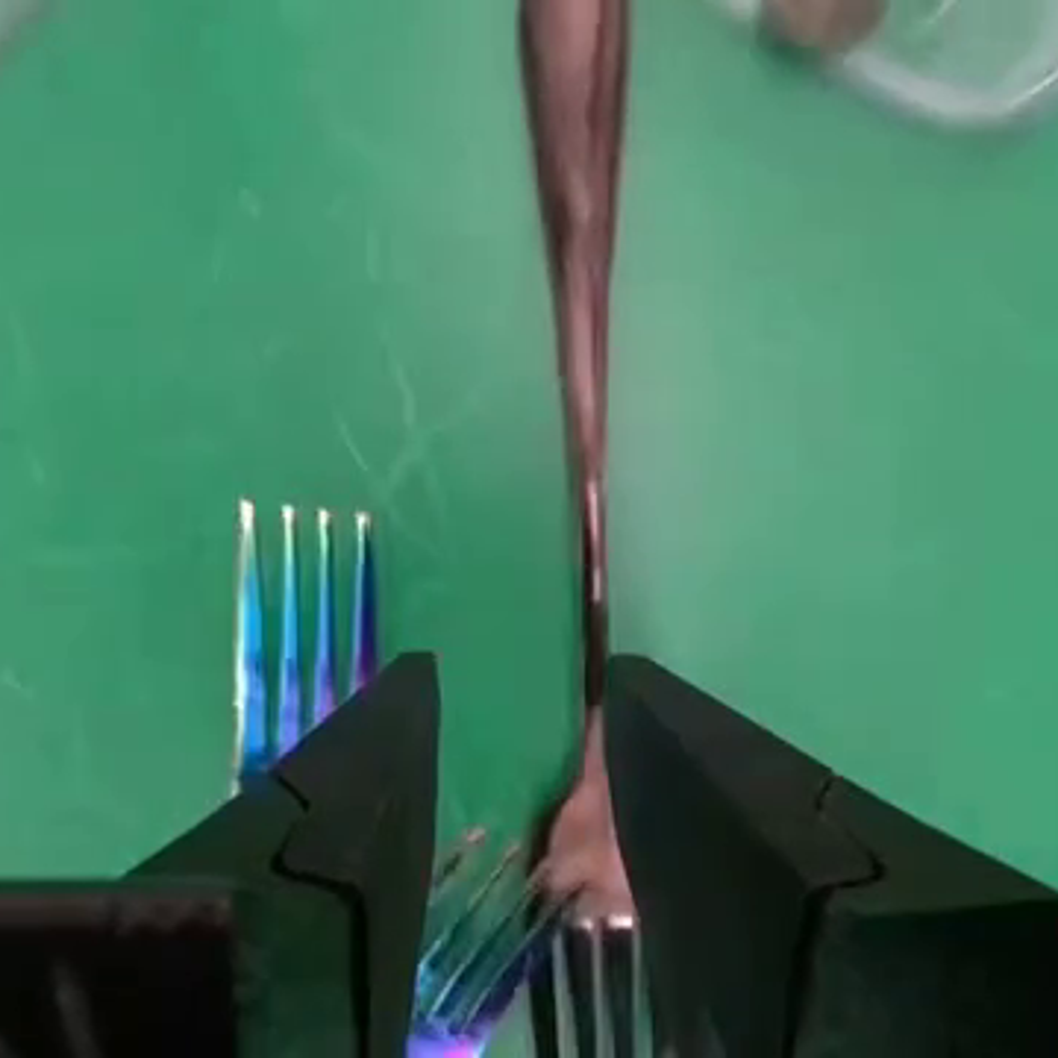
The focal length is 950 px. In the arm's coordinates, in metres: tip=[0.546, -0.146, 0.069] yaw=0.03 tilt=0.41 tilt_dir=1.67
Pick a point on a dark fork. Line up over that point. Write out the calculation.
Dark fork: pixel (583, 351)
Going straight down, the gripper lands at: (492, 650)
Error right in the image ≈ 0.017 m
Error up in the image ≈ 0.057 m
Image right, in the arm's axes = (cos(yaw), sin(yaw)) = (cos(0.03), sin(0.03)) = (1.000, 0.030)
Image up, in the arm's axes = (-sin(yaw), cos(yaw)) = (-0.030, 1.000)
Move = error right × image right + error up × image up = 0.017 × (1.000, 0.030) + 0.057 × (-0.030, 1.000) = (0.015, 0.058) m
New position = tip + move = (0.546, -0.146) + (0.015, 0.058) = (0.561, -0.088) m
Distance to move = √(0.015² + 0.058²) = 0.060 m
Lined up before the move (within 0.02 m)? 0.060 ≥ 0.02, so no
